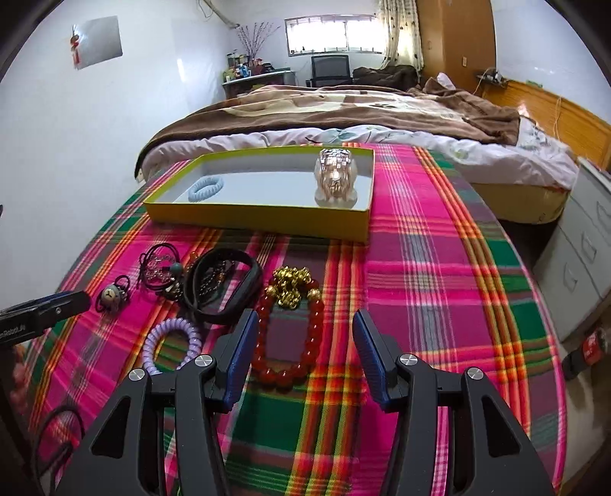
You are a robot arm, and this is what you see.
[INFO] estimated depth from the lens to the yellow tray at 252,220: 21.4 cm.
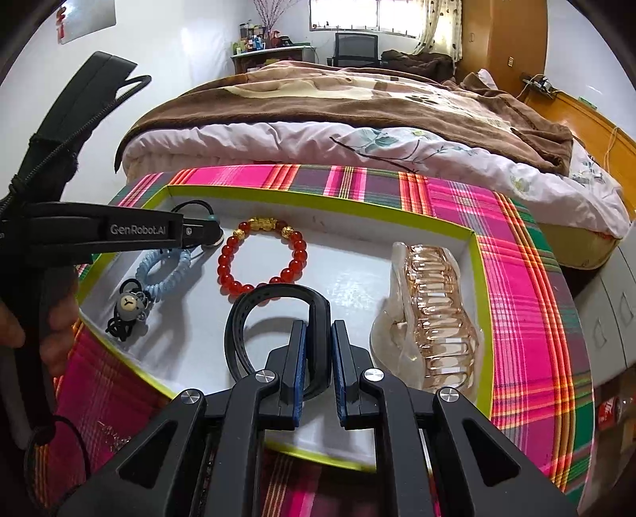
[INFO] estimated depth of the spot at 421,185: 23.7 cm.
